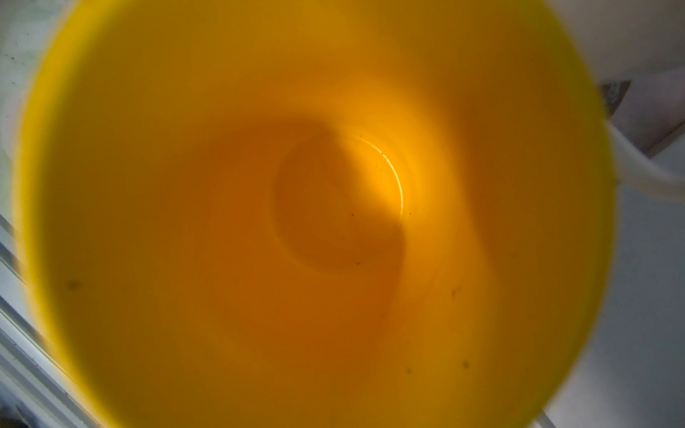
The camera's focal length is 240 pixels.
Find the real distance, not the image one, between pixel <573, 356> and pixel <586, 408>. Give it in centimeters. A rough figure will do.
19 centimeters
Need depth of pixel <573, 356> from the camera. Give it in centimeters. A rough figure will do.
5 centimeters
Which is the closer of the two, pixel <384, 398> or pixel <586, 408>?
pixel <384, 398>
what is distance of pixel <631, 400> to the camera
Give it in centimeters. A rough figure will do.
16 centimeters
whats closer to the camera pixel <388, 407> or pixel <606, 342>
pixel <388, 407>
